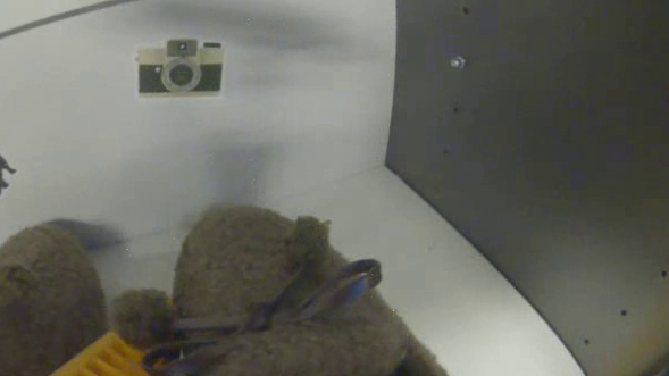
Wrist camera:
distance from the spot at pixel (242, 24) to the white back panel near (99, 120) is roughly 3.6 in
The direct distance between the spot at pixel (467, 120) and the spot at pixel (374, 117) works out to 2.8 in.
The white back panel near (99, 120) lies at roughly 5.9 in from the camera.
